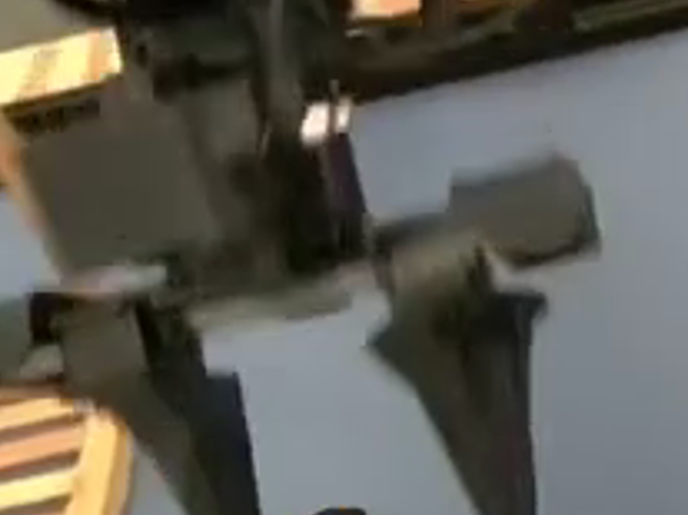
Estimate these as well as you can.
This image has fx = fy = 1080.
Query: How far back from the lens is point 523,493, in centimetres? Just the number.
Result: 28.1
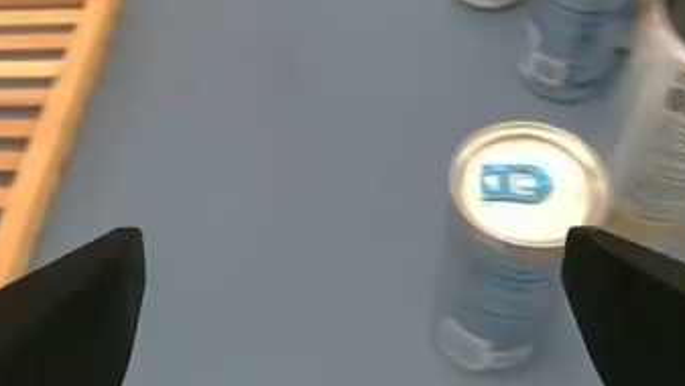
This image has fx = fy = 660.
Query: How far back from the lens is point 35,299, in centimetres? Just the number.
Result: 7.6
